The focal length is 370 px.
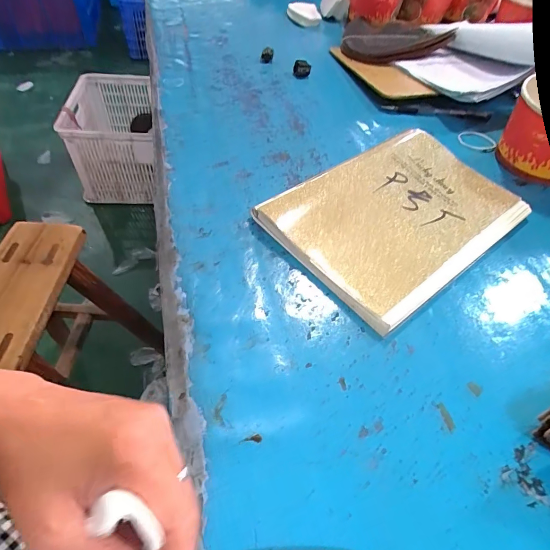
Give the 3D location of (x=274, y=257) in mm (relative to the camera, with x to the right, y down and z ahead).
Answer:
(-1, -16, 352)

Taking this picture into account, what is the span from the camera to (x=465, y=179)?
428 millimetres

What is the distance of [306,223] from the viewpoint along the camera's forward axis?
364 millimetres

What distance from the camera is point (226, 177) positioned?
0.423 meters

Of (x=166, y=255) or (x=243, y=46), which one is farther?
(x=243, y=46)

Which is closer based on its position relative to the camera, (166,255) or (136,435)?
(136,435)

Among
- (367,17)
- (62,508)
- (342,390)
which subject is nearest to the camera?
(62,508)

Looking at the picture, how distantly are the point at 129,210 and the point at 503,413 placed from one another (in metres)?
1.572

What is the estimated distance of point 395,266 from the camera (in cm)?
34.1

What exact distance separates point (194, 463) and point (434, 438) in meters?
0.163

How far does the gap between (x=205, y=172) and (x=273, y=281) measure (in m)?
0.175

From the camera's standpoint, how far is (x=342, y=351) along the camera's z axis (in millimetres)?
294

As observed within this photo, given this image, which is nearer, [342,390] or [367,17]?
[342,390]

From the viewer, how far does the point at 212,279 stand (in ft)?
1.093

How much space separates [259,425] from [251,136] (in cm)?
36.3

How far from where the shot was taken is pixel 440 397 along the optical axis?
277mm

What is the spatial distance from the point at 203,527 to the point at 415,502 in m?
0.130

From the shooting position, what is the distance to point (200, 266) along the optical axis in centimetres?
34.0

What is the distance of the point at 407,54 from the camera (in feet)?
2.133

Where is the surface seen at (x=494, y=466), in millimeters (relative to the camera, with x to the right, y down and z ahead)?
(147, 128, 249)

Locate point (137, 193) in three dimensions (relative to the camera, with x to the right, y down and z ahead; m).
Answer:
(-0.620, -0.365, 1.678)

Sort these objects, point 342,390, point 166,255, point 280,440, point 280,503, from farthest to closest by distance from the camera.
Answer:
point 166,255
point 342,390
point 280,440
point 280,503

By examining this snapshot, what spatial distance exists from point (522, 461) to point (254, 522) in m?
0.183
